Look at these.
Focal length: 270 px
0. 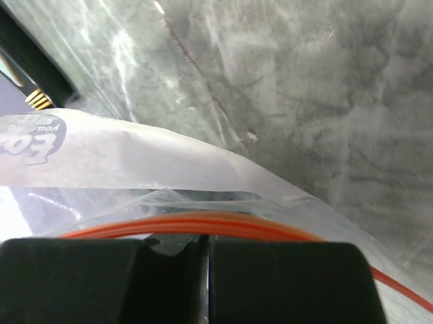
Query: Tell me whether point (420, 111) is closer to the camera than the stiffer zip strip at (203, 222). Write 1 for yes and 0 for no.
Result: 1
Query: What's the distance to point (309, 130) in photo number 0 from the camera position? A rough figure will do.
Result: I'd say 3 inches.
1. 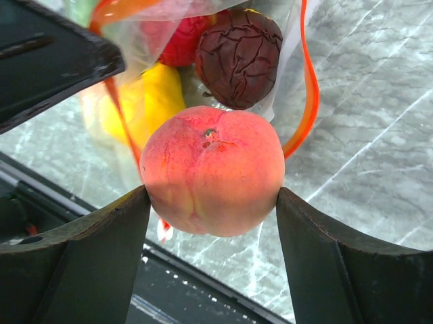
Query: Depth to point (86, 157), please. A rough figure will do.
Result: That's 13 inches.
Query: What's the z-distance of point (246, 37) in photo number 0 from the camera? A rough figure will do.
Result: Around 3 inches.
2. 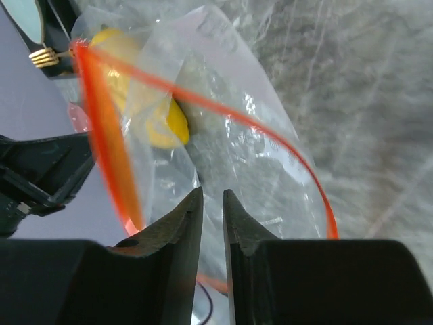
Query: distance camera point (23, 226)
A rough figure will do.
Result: Depth: 24 inches.
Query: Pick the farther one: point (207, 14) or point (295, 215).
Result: Point (295, 215) sits farther back.
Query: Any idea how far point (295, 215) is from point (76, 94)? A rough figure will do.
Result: Close to 18 inches.
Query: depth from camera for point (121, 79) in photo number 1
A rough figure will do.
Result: The depth is 6 inches.
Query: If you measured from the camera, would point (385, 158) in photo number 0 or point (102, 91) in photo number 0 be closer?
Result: Point (385, 158) in photo number 0, it seems.
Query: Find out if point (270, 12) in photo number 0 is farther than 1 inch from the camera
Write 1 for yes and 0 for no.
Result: 1
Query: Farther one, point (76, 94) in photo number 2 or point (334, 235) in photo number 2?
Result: I think point (76, 94) in photo number 2.
